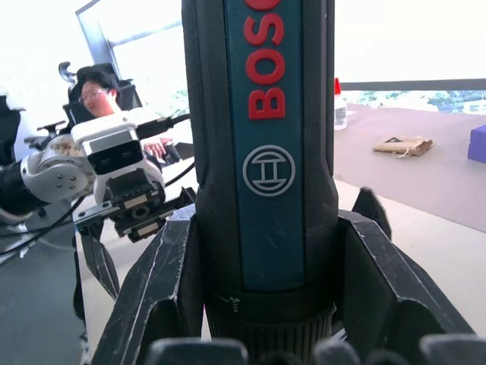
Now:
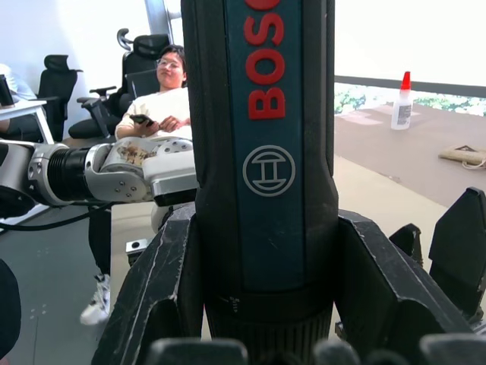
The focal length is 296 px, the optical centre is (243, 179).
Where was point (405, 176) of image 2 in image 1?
[345, 172]
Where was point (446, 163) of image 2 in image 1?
[379, 156]
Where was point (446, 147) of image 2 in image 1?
[379, 140]
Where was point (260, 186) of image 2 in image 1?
moved
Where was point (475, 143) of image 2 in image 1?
[401, 133]
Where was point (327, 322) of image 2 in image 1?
on the gripper
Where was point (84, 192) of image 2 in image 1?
moved
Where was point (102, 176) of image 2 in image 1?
moved
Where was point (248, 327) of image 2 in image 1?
on the gripper
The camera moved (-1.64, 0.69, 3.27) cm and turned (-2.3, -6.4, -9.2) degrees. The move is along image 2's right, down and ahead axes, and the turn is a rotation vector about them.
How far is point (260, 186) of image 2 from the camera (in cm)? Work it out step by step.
Match in image 1: it moved, so can't triangulate
Depth by eye ≈ 6.7 cm
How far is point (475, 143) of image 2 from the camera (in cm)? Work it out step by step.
Match in image 1: (401, 133)
Lens distortion: too large to triangulate
Depth by eye ≈ 50.9 cm
